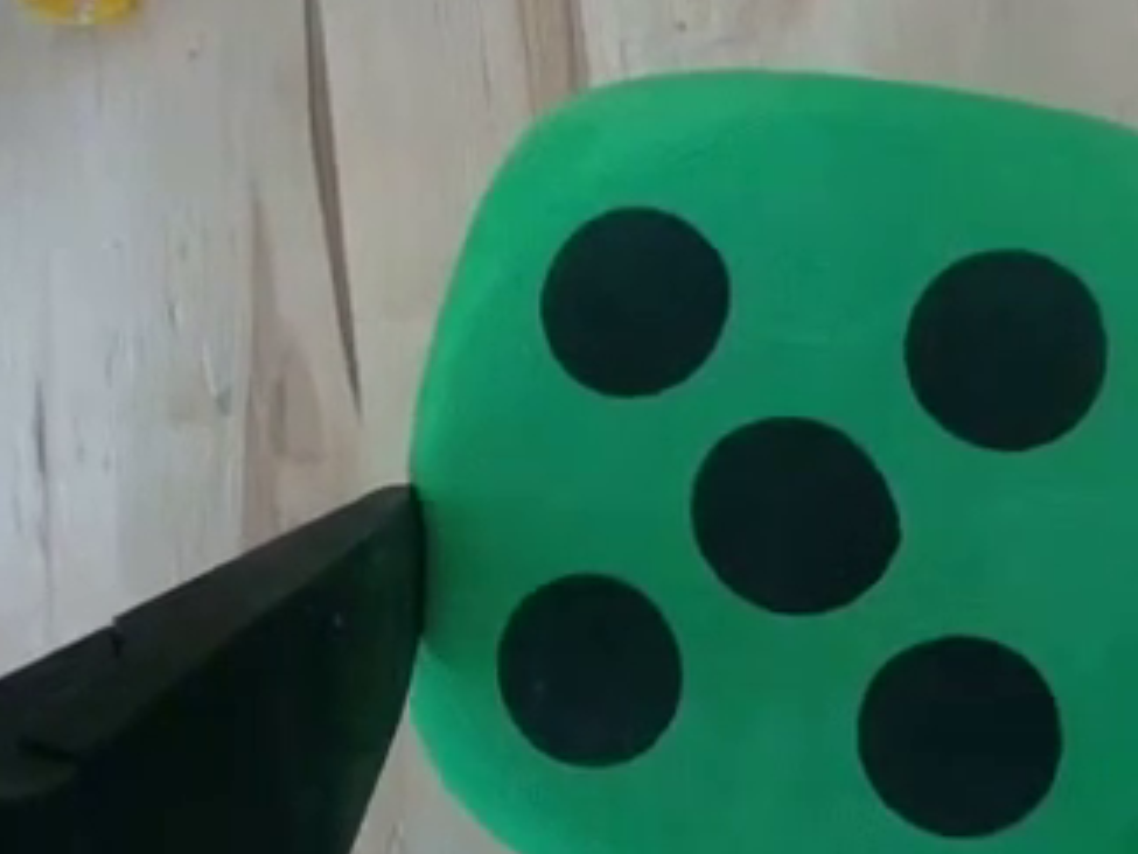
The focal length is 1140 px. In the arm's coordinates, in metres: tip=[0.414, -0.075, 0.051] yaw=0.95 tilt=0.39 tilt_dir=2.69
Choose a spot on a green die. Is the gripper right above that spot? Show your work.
Green die: pixel (845, 421)
Spot straight below the gripper: (832, 525)
Gap right in the picture ≈ 0.001 m
Gap up in the picture ≈ 0.011 m
Picture right, in the arm's axes = (cos(yaw), sin(yaw)) = (cos(0.95), sin(0.95)) = (0.582, 0.813)
Picture up, in the arm's axes = (-sin(yaw), cos(yaw)) = (-0.813, 0.582)
Move = gap right * picture right + gap up * picture up = 0.001 * (0.582, 0.813) + 0.011 * (-0.813, 0.582) = (-0.008, 0.007) m
Goal = tip + move = (0.414, -0.075) + (-0.008, 0.007) = (0.406, -0.068) m
Distance to move = sqrt((-0.008)^2 + 0.007^2) = 0.011 m
Lined up (within 0.02 m)? 0.011 < 0.02, so yes
